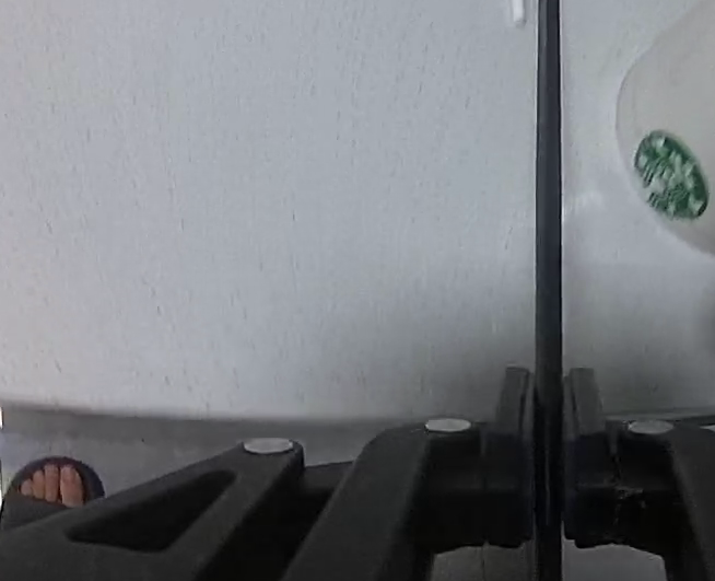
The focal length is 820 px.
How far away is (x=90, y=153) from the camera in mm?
226

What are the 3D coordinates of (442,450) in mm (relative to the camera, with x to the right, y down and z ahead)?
(10, 20, 104)

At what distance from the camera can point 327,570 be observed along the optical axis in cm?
7.4

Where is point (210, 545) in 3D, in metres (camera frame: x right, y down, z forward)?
(-0.016, 0.025, 0.079)

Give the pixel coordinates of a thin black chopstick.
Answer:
(549, 167)

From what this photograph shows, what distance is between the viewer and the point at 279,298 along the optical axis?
0.23 m

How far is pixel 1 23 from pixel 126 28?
4.0cm

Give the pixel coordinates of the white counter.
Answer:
(115, 3)

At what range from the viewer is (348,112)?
25.1cm

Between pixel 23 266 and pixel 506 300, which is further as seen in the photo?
pixel 506 300

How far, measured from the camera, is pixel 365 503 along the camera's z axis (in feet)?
0.28

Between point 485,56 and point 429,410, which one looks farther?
point 485,56

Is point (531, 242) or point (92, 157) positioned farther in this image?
point (531, 242)

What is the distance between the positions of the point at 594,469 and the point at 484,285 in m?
0.15

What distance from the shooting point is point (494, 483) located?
0.10m

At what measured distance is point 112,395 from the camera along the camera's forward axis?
0.707 ft

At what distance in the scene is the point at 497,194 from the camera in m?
0.26

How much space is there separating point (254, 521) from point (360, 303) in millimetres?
156

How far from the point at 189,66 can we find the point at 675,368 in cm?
18.7
